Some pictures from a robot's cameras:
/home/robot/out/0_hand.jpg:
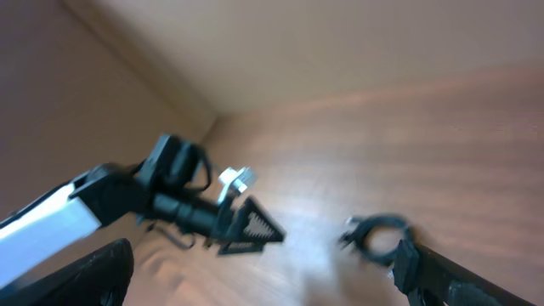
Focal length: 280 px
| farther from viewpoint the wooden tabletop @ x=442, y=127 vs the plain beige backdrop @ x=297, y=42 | the plain beige backdrop |
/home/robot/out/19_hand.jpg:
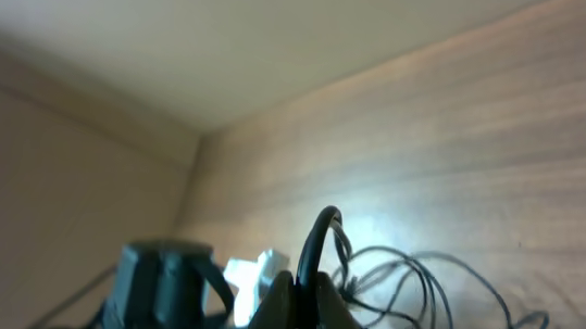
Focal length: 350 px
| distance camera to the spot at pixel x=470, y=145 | 0.444 m |
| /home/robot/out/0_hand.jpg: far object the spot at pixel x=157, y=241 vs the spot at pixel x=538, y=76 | the spot at pixel x=157, y=241 |
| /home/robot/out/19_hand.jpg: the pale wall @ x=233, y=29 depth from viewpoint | 0.608 m |
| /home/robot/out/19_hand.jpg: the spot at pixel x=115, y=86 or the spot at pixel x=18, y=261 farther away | the spot at pixel x=115, y=86 |
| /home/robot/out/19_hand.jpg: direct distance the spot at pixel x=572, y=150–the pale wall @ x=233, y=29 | 0.518 m |
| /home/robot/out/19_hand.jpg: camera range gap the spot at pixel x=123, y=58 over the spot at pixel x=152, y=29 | 0.102 m |
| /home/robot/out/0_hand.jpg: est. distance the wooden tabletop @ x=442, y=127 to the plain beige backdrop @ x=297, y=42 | 0.395 m |
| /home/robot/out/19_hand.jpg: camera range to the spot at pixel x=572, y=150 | 0.361 m |
